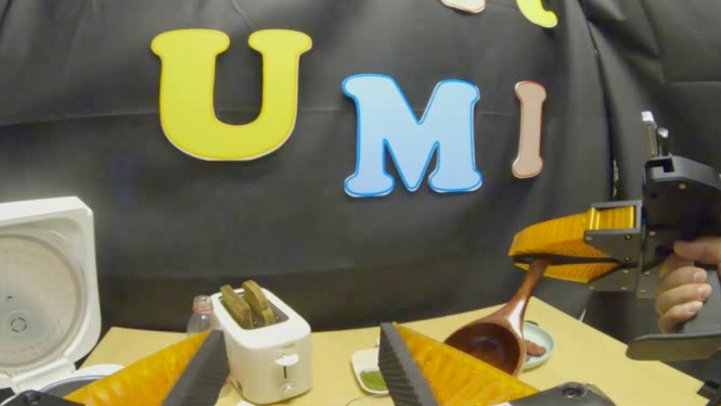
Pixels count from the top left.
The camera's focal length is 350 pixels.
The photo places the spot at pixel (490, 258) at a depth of 922 mm.
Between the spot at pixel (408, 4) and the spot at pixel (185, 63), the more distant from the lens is the spot at pixel (408, 4).
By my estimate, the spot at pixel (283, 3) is 677 mm from the camera.
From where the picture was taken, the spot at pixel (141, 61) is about 577 mm away.
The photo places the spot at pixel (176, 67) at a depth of 604 mm.
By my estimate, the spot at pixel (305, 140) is 751 mm from the camera.
